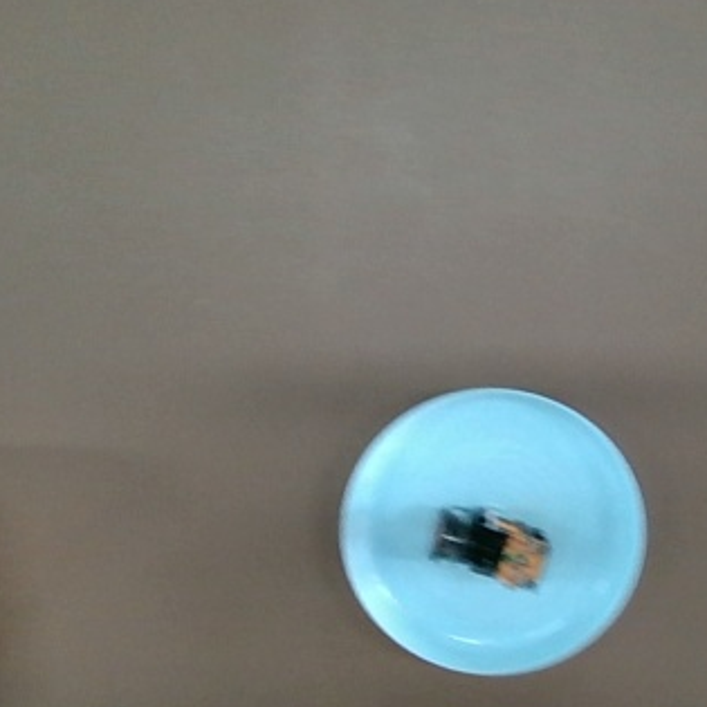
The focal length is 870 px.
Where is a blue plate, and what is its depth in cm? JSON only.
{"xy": [517, 454], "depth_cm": 53.8}
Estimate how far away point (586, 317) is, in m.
0.526
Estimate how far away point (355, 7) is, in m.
0.495
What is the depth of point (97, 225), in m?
0.519
